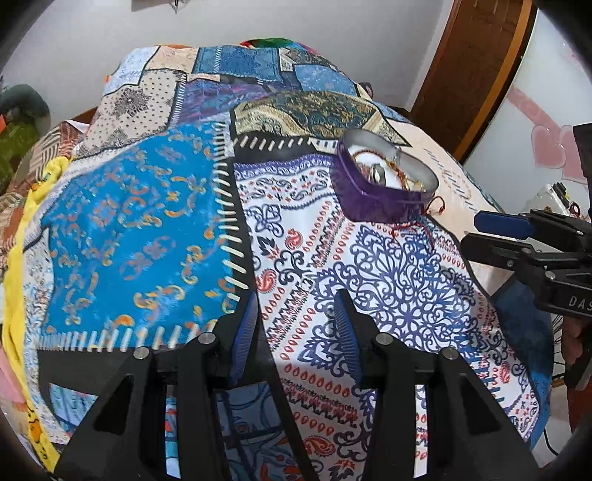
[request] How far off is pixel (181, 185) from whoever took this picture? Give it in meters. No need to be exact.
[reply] ~0.18 meters
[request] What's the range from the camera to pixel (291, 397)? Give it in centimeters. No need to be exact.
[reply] ~10 centimeters
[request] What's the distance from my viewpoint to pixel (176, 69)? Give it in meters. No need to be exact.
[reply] ~0.40 meters
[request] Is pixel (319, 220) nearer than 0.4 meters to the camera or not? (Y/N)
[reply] Y
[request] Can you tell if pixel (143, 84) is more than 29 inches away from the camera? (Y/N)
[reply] N
